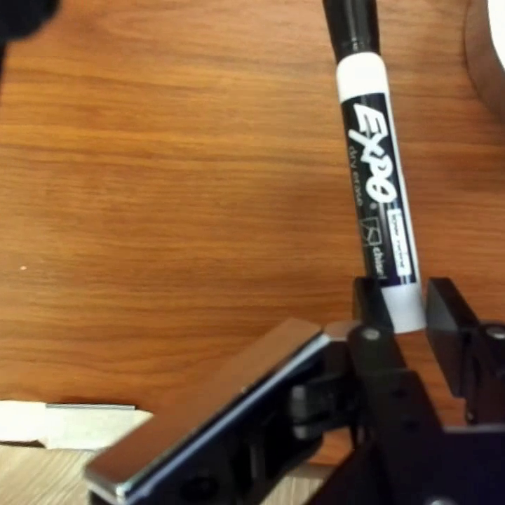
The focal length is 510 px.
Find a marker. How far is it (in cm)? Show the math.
Location: (363, 85)
Endpoints: (350, 168), (399, 160)
Span in pixels = √((399 - 350)² + (168 - 160)²) = 50 px
Physical span ≈ 1.7 cm
Distance from the camera = focal length · physical span / span in pixels = 510 · 1.7 / 50 = 17.3 cm
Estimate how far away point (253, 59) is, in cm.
24.0
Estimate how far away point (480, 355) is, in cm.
12.2
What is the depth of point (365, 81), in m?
0.170
